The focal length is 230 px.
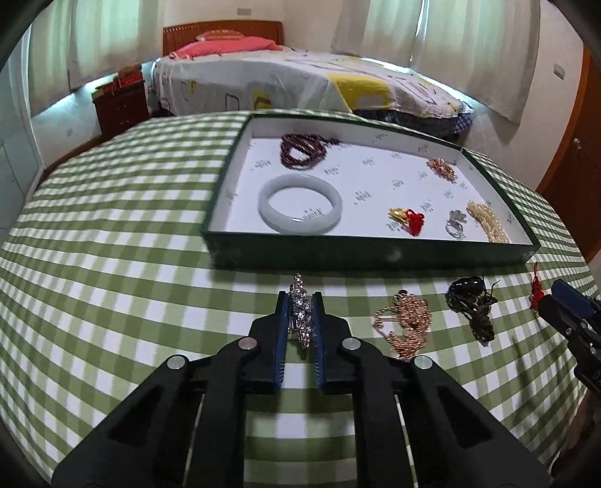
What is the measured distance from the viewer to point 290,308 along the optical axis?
12.0cm

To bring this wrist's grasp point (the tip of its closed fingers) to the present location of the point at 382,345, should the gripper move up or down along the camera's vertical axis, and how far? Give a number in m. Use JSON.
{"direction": "down", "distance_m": 0.026}

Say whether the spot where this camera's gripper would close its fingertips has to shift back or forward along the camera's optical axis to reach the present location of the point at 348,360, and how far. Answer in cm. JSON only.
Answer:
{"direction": "back", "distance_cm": 5.9}

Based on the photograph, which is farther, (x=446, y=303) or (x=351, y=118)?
(x=351, y=118)

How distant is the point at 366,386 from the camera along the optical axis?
0.057 metres

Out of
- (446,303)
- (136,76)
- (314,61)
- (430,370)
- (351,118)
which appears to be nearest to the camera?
(430,370)

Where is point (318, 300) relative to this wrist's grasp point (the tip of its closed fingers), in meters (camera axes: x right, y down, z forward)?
(0.009, -0.006, -0.021)

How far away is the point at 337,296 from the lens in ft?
0.467

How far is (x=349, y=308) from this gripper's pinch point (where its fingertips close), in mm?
32

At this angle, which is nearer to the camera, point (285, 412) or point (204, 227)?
point (285, 412)

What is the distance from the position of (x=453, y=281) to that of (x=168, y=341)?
0.208 m

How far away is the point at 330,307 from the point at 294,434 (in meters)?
0.079

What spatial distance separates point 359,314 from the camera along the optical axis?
0.135 metres

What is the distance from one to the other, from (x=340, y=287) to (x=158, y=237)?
5.63 inches

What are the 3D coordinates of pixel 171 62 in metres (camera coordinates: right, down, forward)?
(-0.894, -1.241, 1.042)

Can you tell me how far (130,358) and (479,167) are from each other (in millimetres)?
436

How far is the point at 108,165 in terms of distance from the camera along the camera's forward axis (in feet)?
0.762

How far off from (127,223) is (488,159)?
764 mm

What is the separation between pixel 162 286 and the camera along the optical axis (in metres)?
0.133

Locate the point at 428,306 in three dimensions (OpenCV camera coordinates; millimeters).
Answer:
(89, 45, 140)

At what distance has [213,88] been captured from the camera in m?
0.694

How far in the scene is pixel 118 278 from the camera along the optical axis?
0.427 feet

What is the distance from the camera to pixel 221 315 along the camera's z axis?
0.126 m

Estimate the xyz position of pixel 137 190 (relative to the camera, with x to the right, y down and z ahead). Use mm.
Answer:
(-172, -55, 196)

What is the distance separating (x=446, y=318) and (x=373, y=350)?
0.100m

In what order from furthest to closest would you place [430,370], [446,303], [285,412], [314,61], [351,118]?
[314,61] → [351,118] → [446,303] → [285,412] → [430,370]

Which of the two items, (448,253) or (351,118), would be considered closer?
(448,253)
